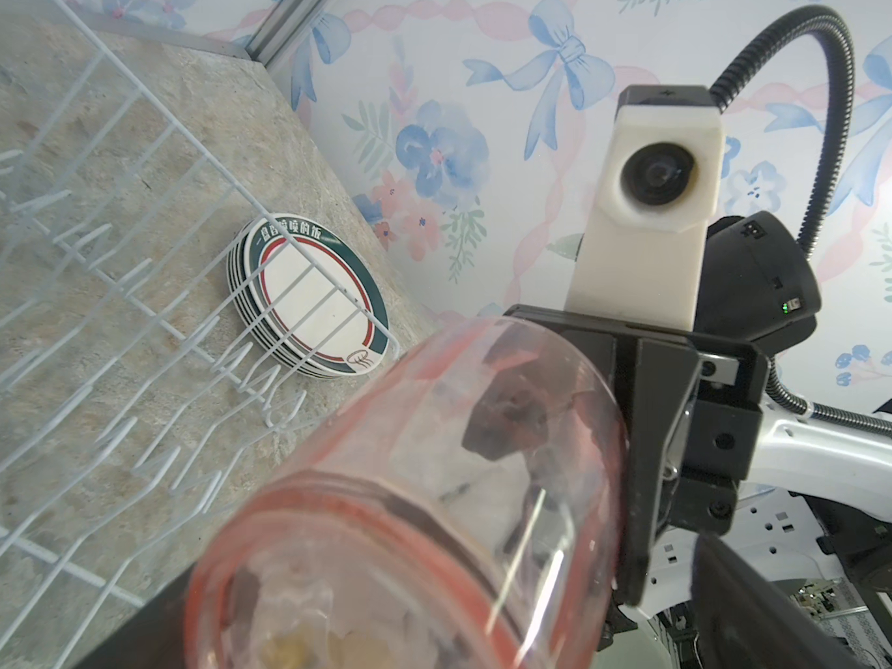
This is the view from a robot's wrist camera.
fingertip distance (the dish rack seen at 47,289)	340 mm
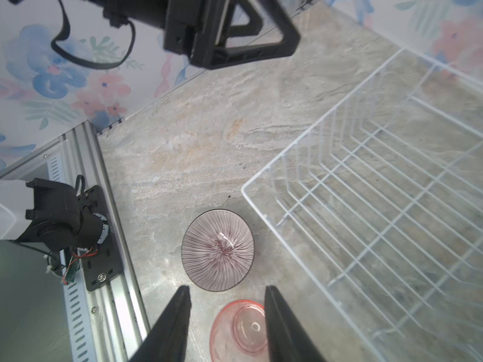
fingertip distance (the pink-striped bowl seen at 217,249)	268 mm
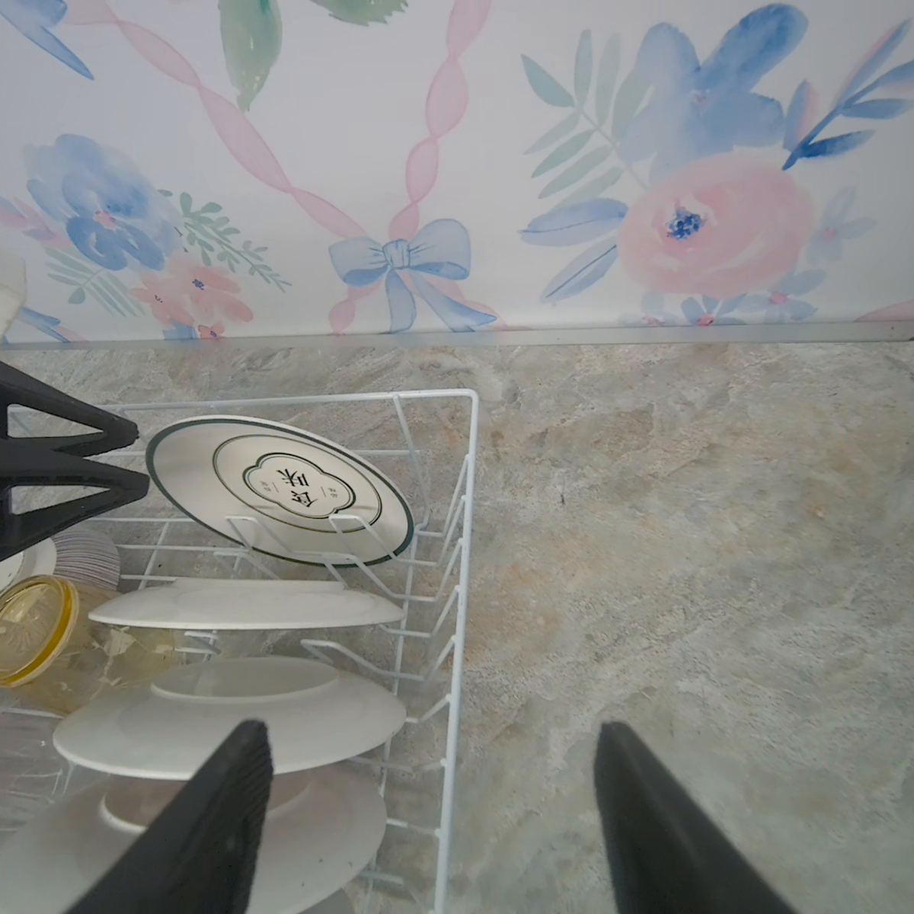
fingertip distance (the uppermost round white dark-rimmed plate seen at 284,490)	281 mm
